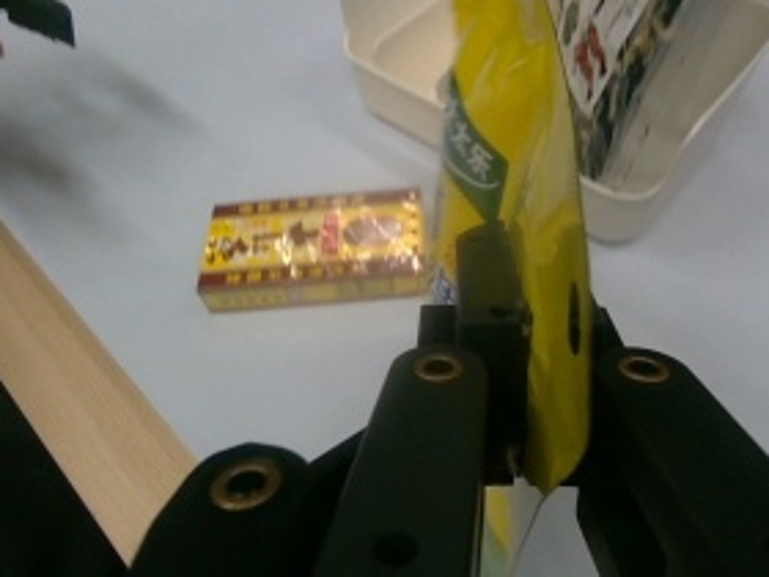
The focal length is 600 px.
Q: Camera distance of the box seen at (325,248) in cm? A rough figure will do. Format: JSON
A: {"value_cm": 32}
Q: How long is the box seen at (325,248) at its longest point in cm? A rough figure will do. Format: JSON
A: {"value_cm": 12}
